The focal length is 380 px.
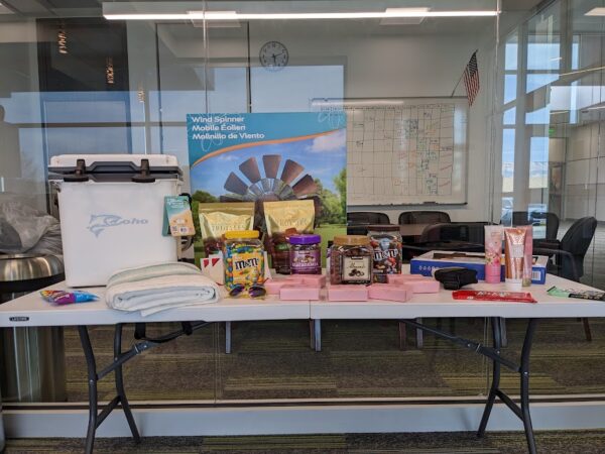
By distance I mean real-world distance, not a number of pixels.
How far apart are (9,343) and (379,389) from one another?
183 centimetres

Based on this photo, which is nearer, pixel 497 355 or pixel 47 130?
pixel 497 355

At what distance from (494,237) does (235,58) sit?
3508 mm

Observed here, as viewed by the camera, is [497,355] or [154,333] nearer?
[497,355]

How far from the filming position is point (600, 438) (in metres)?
1.59

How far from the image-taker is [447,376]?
2242 millimetres

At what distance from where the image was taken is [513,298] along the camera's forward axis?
984mm

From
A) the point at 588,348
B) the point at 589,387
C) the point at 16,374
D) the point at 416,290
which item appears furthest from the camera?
the point at 588,348

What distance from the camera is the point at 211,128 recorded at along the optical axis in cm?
154

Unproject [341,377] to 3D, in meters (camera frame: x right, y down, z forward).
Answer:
(0.23, 0.87, 2.21)

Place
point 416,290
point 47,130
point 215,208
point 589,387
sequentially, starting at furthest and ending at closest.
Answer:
point 47,130, point 589,387, point 215,208, point 416,290

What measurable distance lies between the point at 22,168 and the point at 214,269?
343 centimetres

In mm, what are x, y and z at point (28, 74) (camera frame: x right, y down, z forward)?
(-2687, -1500, 3746)

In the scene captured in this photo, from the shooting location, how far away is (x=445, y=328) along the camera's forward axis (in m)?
3.00

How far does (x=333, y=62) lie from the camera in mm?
4199

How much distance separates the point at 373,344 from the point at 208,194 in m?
1.75

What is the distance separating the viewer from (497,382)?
4.82 feet

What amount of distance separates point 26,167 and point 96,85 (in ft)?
3.42

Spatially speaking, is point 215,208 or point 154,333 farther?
point 154,333

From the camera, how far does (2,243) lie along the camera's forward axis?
103 inches

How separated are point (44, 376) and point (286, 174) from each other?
1500 millimetres

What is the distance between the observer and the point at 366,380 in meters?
2.19

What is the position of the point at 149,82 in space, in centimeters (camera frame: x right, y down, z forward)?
(-155, -147, 388)
